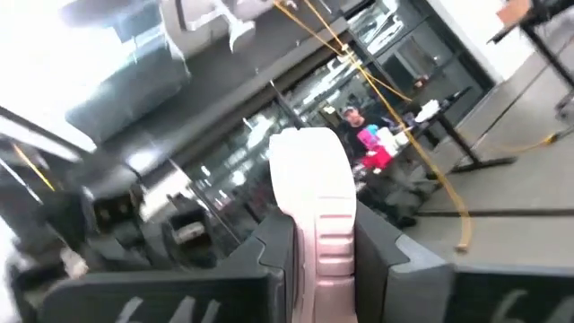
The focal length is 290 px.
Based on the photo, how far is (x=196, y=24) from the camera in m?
3.345

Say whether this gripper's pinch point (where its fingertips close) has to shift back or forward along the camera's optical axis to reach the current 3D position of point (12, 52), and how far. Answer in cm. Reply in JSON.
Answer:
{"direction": "forward", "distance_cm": 156.8}

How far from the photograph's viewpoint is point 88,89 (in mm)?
2387

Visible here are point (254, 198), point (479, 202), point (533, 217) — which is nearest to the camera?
point (533, 217)

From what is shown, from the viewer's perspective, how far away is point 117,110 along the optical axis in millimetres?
2966

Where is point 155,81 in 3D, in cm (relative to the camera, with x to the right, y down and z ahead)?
(-140.6, -82.9, 296.9)

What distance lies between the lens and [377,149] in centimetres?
258.0

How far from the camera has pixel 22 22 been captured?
5.204ft

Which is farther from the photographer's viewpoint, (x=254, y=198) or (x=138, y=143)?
(x=254, y=198)

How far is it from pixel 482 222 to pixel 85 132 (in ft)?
12.345

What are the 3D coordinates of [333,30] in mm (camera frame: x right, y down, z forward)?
(632, -2042, 4519)

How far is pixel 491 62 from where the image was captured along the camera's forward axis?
4892 mm

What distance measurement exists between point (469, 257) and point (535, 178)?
0.918 m

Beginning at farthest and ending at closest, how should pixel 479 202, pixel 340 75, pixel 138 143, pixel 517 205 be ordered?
pixel 340 75 → pixel 138 143 → pixel 479 202 → pixel 517 205

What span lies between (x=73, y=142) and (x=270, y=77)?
2.592 meters

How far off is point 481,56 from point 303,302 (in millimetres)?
6101

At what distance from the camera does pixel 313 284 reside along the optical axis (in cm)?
8.2

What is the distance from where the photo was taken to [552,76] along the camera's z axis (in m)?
3.841

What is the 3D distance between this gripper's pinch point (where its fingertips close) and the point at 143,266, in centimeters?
27.1

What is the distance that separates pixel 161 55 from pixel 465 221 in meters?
3.127

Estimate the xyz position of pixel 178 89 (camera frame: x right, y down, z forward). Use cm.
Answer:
(-135.5, -86.7, 345.6)

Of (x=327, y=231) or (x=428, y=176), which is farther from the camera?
(x=428, y=176)

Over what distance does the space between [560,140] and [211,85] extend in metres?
3.749

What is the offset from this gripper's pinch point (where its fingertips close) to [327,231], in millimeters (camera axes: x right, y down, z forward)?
(0, 1, -25)

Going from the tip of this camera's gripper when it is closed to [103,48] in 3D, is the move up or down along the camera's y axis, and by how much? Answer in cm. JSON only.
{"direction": "up", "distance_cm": 84.9}

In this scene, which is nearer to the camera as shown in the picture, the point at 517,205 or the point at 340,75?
the point at 517,205

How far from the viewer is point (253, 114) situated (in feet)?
13.187
